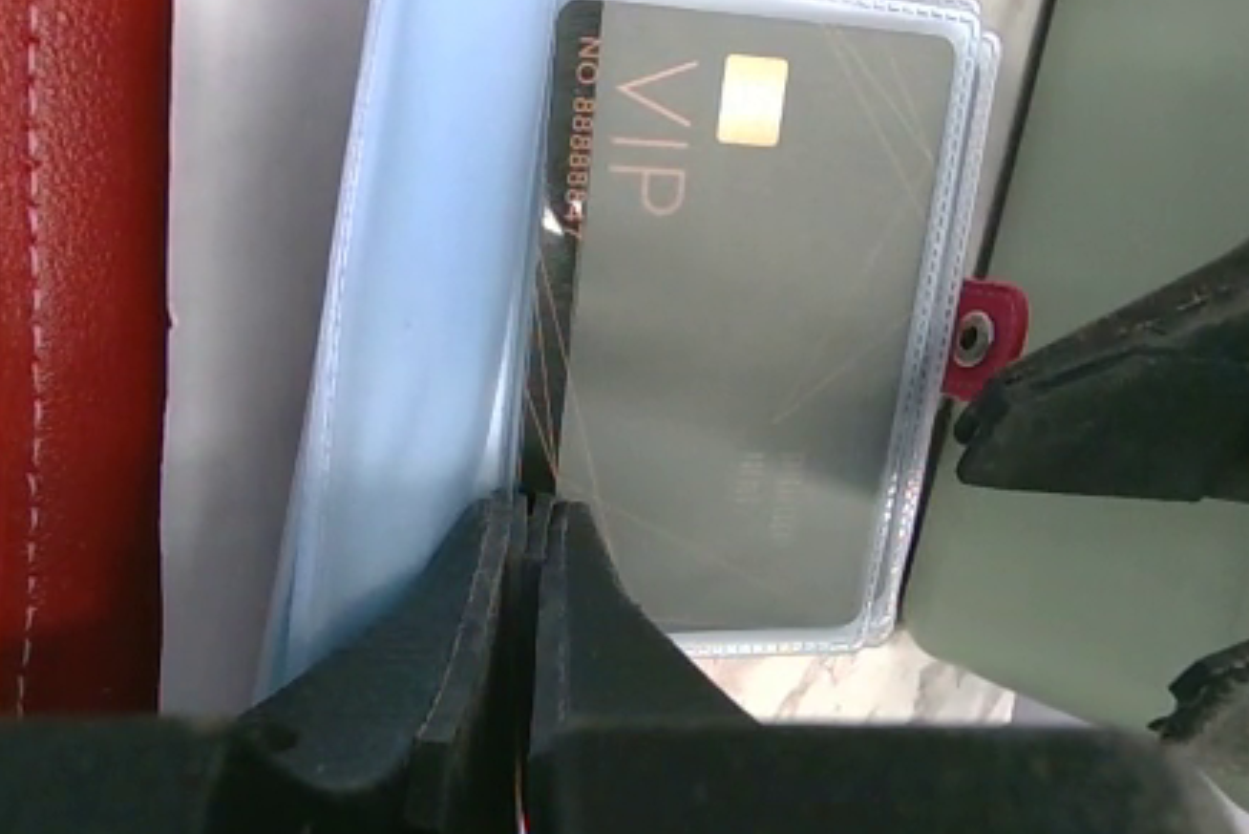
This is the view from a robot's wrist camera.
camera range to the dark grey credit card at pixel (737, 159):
14.3cm
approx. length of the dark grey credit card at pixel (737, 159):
8.4cm
